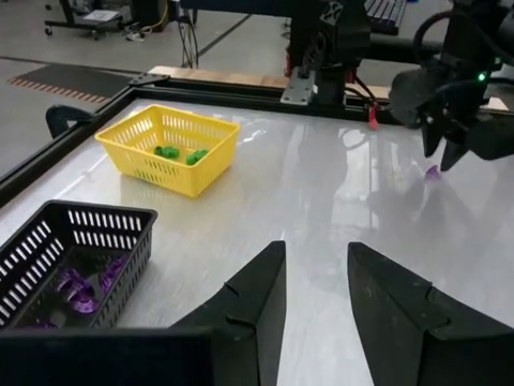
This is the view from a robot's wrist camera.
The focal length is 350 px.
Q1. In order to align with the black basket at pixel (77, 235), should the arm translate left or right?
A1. Left

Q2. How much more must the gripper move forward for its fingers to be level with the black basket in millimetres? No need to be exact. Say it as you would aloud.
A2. Two hundred fifteen millimetres

